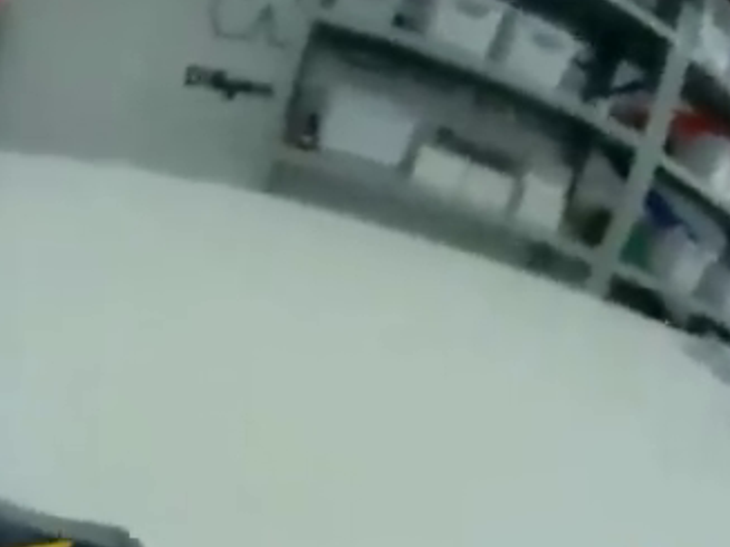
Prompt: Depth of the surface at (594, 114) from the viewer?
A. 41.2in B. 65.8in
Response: B.

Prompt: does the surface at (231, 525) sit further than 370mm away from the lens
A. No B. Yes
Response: A.

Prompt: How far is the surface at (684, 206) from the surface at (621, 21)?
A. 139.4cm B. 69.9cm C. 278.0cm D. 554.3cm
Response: A.

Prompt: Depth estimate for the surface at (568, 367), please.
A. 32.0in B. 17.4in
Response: B.

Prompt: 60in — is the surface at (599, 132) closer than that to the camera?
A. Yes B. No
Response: B.

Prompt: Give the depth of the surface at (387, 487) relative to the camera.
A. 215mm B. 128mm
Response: A.

